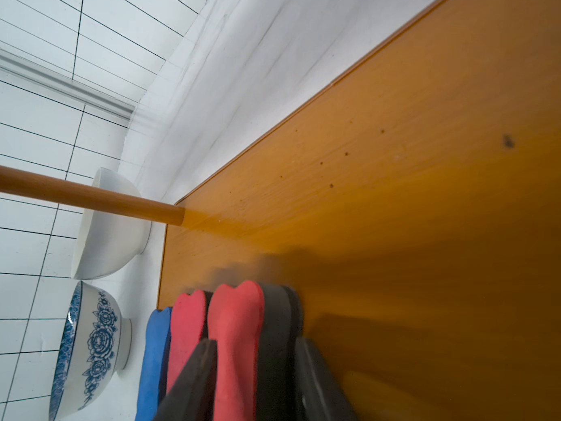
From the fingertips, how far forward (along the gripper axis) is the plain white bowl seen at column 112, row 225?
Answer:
around 6.9 inches
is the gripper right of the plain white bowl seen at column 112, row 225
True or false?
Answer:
true
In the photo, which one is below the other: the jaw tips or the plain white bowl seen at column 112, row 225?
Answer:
the jaw tips
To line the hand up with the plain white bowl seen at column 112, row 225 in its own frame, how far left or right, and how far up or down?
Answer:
left 5.8 inches, down 2.3 inches
